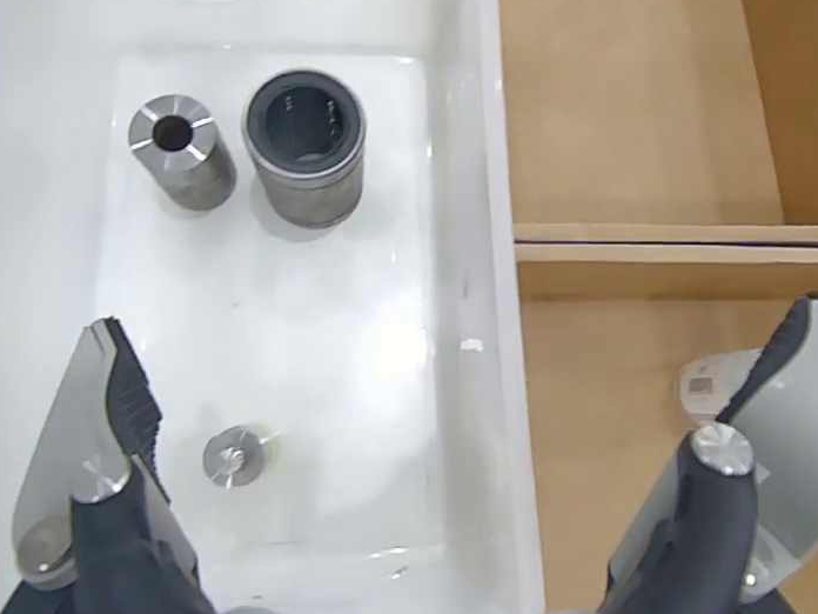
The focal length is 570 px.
Is the disc seen at (235,456) too wide to fit between the fingers when they open to 1 cm? Answer in JSON. Answer: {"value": true}
To get to the bin seen at (490,73) in this view, which way must the boxes seen at (644,38) slide, left or right? Answer in JSON. Answer: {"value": "left"}
Answer right or left: where is the boxes seen at (644,38) relative to the collet seen at (176,153) in the photo? Answer in JSON. Answer: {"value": "right"}
